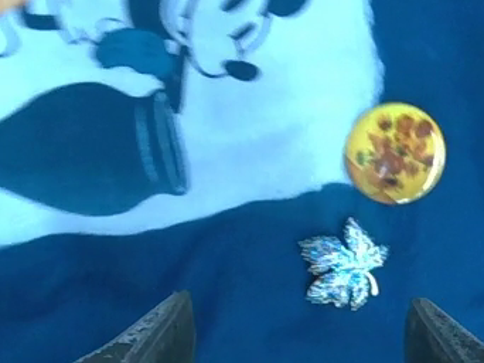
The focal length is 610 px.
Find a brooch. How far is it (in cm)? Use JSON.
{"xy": [346, 260], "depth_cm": 27.5}
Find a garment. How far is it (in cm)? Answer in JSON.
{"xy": [88, 168], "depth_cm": 23.7}
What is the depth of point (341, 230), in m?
0.279
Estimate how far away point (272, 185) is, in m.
0.267
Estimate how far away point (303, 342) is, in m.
0.263
